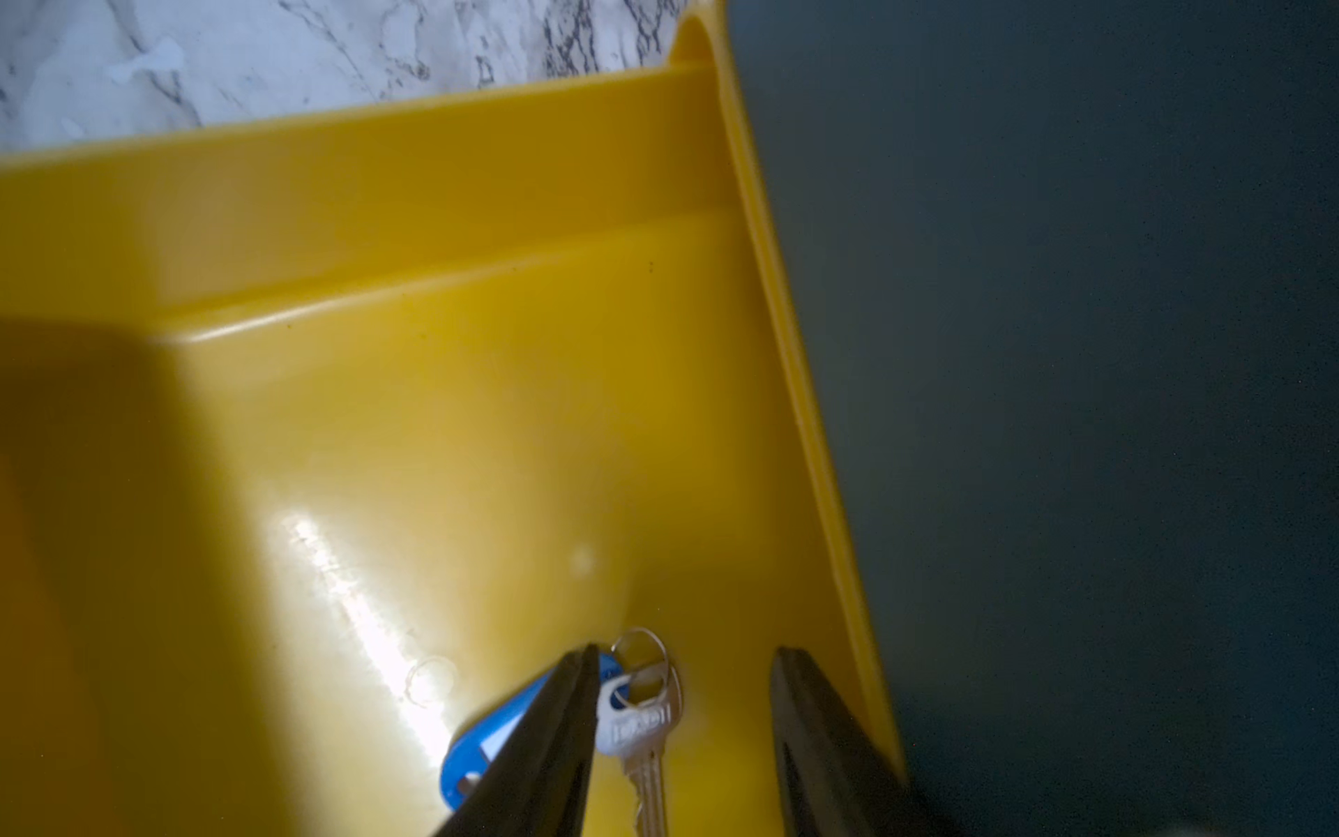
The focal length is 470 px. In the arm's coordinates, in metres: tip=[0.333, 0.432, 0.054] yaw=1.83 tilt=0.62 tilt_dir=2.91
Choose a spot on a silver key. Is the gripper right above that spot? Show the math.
Silver key: at (642, 731)
Spot straight below the gripper: (634, 622)
Gap right in the picture ≈ 0.001 m
Gap up in the picture ≈ -0.024 m
Picture right, in the arm's axes = (cos(yaw), sin(yaw)) = (cos(1.83), sin(1.83)) = (-0.256, 0.967)
Picture up, in the arm's axes = (-sin(yaw), cos(yaw)) = (-0.967, -0.256)
Move = gap right × picture right + gap up × picture up = 0.001 × (-0.256, 0.967) + (-0.024) × (-0.967, -0.256) = (0.023, 0.007) m
New position = tip + move = (0.333, 0.432) + (0.023, 0.007) = (0.356, 0.439) m
Length of the move = √(0.023² + 0.007²) = 0.024 m
Lined up (within 0.02 m)? 0.024 ≥ 0.02, so no
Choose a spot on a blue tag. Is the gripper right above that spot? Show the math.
Blue tag: at (471, 757)
Spot straight below the gripper: (634, 622)
Gap right in the picture ≈ -0.041 m
Gap up in the picture ≈ -0.026 m
Picture right, in the arm's axes = (cos(yaw), sin(yaw)) = (cos(1.83), sin(1.83)) = (-0.256, 0.967)
Picture up, in the arm's axes = (-sin(yaw), cos(yaw)) = (-0.967, -0.256)
Move = gap right × picture right + gap up × picture up = -0.041 × (-0.256, 0.967) + (-0.026) × (-0.967, -0.256) = (0.036, -0.033) m
New position = tip + move = (0.333, 0.432) + (0.036, -0.033) = (0.369, 0.399) m
Length of the move = √(0.036² + (-0.033)²) = 0.049 m
Lined up (within 0.02 m)? 0.049 ≥ 0.02, so no
